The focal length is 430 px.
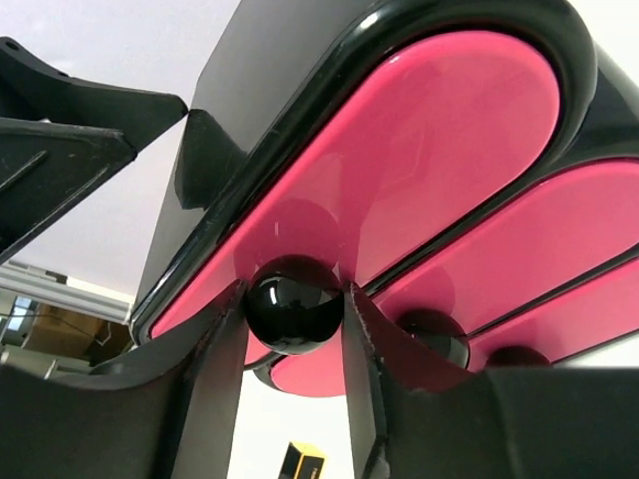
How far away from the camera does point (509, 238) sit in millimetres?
133

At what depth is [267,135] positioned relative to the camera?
0.104 m

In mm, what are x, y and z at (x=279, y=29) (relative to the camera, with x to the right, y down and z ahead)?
(-13, -70, 144)

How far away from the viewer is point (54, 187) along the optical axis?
0.187 metres

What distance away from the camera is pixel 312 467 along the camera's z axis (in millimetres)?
319

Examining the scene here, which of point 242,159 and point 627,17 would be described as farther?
point 627,17

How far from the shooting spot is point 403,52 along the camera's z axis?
8.6cm

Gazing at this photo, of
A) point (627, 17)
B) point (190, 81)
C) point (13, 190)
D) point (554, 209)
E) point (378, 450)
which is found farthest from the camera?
point (190, 81)

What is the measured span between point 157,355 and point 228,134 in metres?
0.084

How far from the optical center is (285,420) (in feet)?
1.278

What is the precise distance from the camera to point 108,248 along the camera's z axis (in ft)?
2.314

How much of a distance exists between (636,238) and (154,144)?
1.774ft

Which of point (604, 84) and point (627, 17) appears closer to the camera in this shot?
point (604, 84)

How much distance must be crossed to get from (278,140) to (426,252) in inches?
2.45

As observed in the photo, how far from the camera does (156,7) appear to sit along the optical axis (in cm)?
43.4

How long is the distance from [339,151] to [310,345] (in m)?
0.060

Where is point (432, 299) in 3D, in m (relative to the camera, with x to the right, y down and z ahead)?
(0.041, 0.022, 0.157)

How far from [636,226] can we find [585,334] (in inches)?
2.72

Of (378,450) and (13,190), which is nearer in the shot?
(378,450)

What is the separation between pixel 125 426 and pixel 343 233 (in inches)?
3.32

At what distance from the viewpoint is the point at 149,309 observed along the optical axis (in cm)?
16.0

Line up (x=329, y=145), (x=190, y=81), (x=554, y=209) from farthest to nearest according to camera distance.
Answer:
(x=190, y=81), (x=554, y=209), (x=329, y=145)

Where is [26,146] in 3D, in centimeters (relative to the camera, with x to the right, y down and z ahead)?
(-12.3, -3.9, 17.8)
